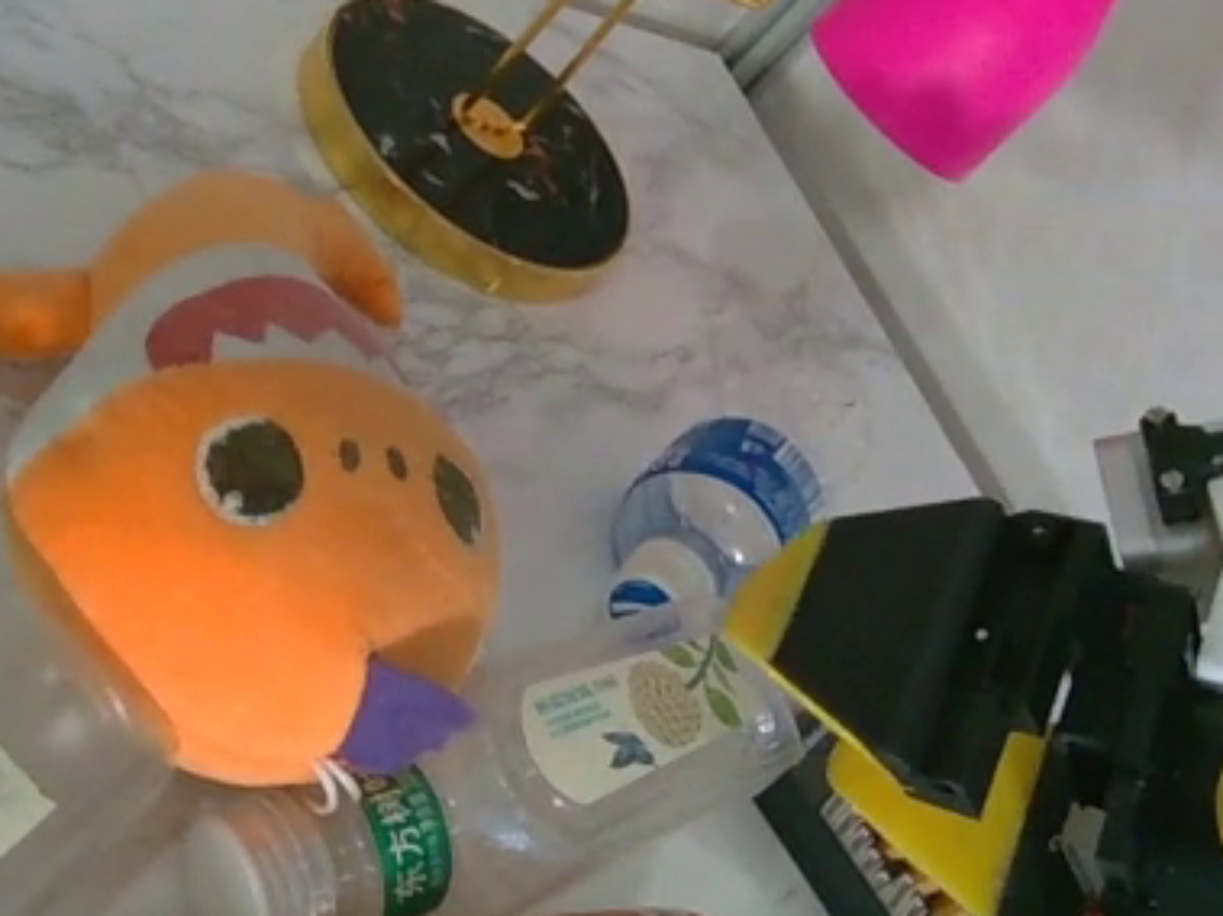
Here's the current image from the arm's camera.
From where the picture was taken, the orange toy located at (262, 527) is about 25.2 cm away.
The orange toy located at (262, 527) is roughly 9.6 cm across.
